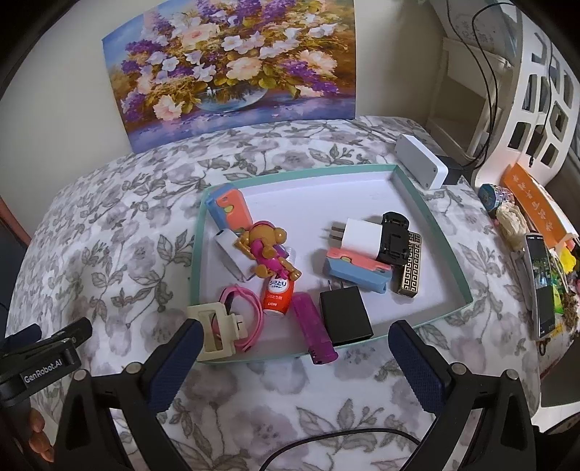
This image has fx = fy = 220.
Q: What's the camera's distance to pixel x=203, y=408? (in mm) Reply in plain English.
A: Looking through the camera, pixel x=203, y=408 is about 172 mm away.
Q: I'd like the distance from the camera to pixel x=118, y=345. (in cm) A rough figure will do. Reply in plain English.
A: The z-distance from the camera to pixel x=118, y=345 is 20 cm.
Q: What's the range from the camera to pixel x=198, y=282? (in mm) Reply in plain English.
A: From the lens, pixel x=198, y=282 is about 230 mm away.
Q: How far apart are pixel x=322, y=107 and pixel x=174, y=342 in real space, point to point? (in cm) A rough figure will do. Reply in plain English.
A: The 3D distance between pixel x=322, y=107 and pixel x=174, y=342 comes to 52 cm.
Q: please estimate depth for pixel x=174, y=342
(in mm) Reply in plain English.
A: In camera coordinates, pixel x=174, y=342 has a depth of 80 mm.
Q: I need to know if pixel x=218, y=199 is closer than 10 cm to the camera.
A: No
